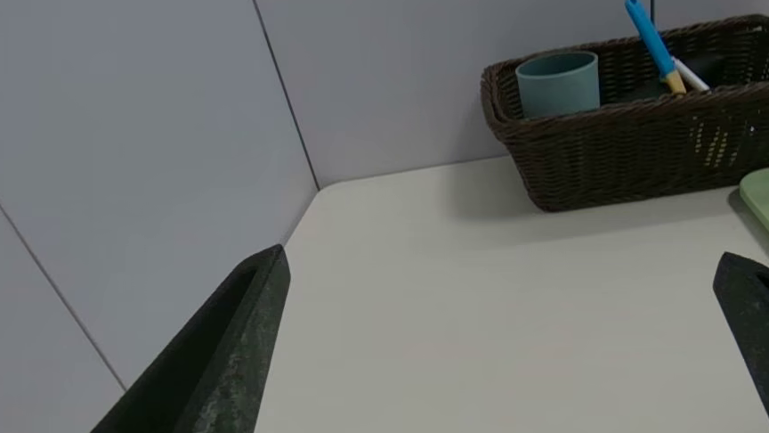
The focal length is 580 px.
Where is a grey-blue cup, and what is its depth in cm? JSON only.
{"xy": [544, 90], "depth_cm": 48.5}
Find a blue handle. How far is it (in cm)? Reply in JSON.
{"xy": [639, 16], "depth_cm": 50.3}
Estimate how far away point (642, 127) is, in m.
0.455
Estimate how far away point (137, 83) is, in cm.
40.5
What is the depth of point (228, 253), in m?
0.490
